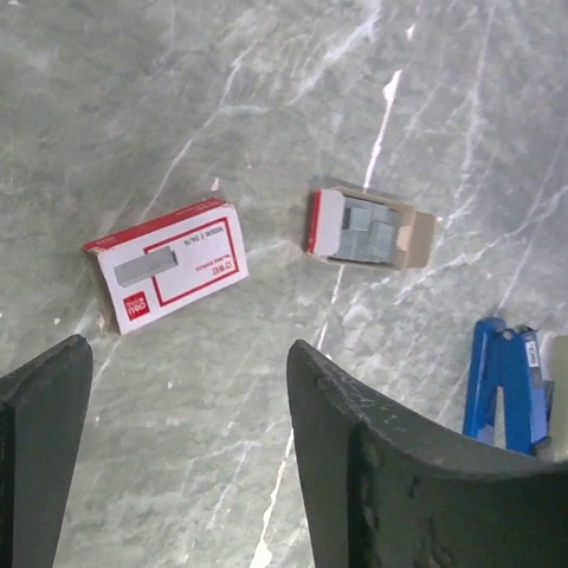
forward end effector travel left to the red-and-white box @ column 162, row 263 - 6 cm
the red-and-white box @ column 162, row 263 left-right relation to gripper - left
